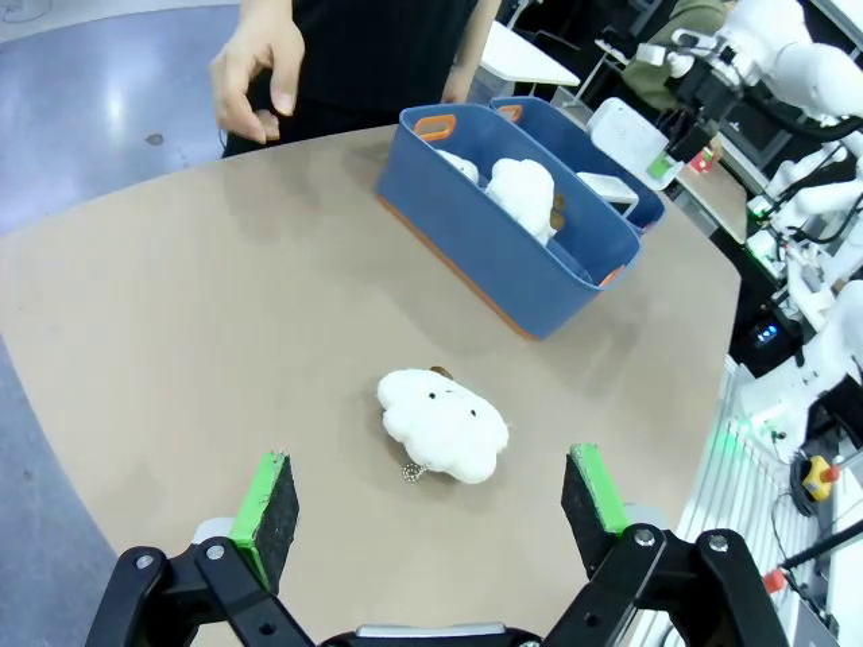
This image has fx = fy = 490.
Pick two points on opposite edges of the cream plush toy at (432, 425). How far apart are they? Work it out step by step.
Real size ~ 9.2 cm
Edge pixels: (383, 425), (507, 425)
Apparent size = 507 - 383 = 124 px
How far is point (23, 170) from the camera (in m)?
1.20
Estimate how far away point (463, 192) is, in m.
0.45
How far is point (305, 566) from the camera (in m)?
0.27
